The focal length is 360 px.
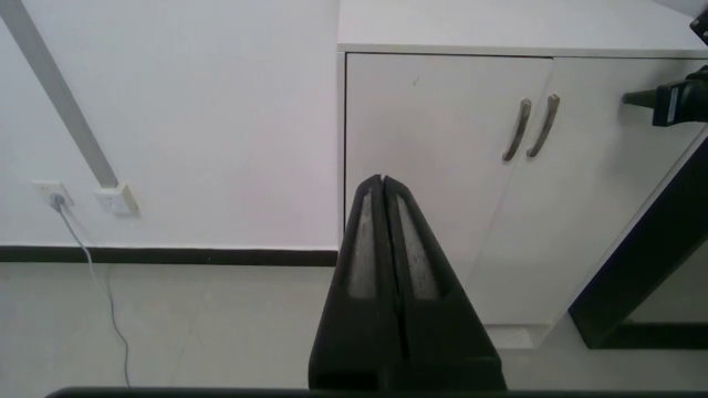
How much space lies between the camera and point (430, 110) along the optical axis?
1.293 feet

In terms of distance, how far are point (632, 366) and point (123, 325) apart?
45.70 inches

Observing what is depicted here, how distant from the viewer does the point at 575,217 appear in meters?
0.52

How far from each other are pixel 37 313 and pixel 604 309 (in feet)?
4.14

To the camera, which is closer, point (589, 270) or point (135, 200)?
point (589, 270)

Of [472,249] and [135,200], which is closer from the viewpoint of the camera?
[472,249]

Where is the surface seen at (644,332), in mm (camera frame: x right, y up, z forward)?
(652, -288, 799)

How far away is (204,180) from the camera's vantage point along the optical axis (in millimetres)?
767

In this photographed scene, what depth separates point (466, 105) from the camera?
0.39 meters

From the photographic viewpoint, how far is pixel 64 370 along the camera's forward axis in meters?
0.75

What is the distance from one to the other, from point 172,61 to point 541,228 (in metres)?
0.64

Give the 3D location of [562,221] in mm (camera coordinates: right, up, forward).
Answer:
(304, -27, 520)

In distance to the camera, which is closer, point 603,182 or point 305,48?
point 603,182

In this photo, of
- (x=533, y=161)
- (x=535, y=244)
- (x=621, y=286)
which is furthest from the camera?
(x=621, y=286)

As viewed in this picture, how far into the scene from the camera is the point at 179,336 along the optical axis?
812mm

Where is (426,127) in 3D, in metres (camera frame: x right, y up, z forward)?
(0.083, 0.085, 0.408)

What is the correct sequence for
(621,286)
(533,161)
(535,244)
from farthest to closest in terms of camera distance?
(621,286) > (535,244) > (533,161)

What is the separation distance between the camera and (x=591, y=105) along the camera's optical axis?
1.298ft

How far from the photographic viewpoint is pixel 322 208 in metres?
0.82

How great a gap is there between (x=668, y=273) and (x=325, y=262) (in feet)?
2.26

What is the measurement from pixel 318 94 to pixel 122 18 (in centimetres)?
31.9

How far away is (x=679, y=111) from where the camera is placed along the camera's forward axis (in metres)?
0.34

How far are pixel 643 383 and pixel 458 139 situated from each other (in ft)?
2.53
